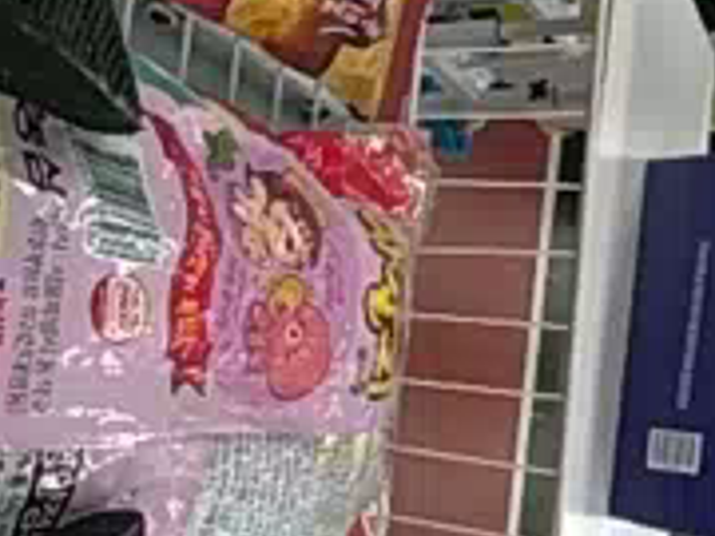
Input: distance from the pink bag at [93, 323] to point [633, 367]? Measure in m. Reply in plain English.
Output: Just about 1.043 m.
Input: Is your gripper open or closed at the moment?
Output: My gripper looks open, with its dark fingers well apart.
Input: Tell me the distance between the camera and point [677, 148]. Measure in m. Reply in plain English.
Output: About 1.309 m.
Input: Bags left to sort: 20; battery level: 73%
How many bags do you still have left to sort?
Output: I have 20 bags left to sort.
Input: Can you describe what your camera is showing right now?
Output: A shiny pink bag printed with cartoon characters and a barcode sits by a white wire rack, with other colourful packaging around it and a dark blue surface on the right.
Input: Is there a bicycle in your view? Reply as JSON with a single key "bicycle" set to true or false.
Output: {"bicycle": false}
